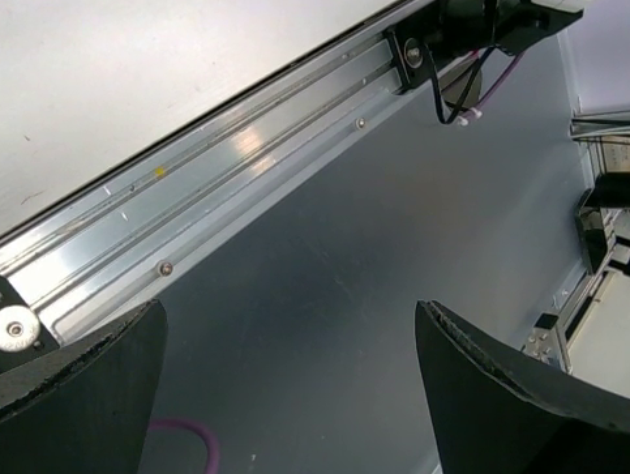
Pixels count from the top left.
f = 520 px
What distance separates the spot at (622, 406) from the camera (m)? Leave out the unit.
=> 0.073
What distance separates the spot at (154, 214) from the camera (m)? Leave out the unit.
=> 0.381
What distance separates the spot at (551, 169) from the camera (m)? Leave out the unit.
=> 0.786
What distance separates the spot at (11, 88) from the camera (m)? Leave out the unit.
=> 0.313
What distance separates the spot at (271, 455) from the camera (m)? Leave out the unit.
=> 0.468
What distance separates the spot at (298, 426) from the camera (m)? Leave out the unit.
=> 0.486
